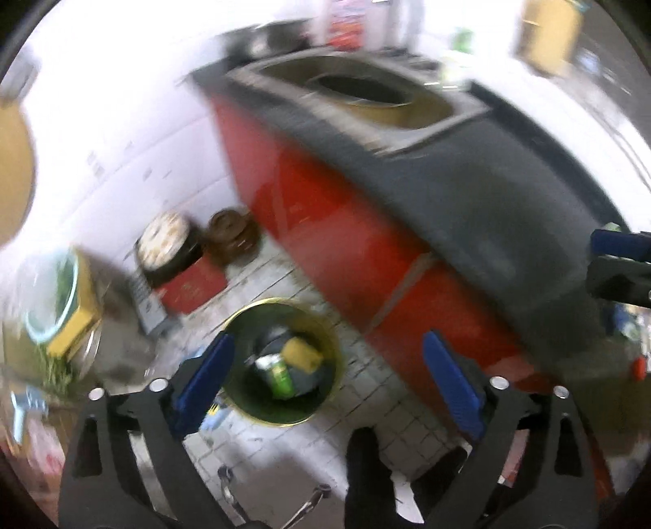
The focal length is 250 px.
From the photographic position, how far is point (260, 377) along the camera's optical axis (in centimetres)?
58.6

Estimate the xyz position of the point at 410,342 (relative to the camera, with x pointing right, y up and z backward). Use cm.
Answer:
(19.5, -18.2, -53.4)

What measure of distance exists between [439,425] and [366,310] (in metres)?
0.626

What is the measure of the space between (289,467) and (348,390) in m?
0.384

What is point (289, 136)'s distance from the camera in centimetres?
32.2

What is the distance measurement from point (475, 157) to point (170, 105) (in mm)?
814

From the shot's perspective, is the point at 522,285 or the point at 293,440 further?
the point at 293,440

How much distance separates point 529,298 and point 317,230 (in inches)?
17.66

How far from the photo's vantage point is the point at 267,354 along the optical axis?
0.614m

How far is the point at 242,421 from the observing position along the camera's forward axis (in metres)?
0.759

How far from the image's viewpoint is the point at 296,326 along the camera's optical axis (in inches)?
23.33

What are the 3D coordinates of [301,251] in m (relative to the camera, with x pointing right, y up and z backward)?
(-0.077, 0.038, -0.764)

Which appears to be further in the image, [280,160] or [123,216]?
[123,216]

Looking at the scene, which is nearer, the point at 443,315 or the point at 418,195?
the point at 418,195

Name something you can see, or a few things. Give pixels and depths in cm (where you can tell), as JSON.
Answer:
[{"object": "bin", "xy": [334, 379]}, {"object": "red cabinet", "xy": [350, 244], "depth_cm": 47.8}]

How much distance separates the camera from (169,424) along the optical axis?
0.173ft

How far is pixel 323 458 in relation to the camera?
0.706 meters

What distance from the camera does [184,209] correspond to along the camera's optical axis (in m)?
0.885
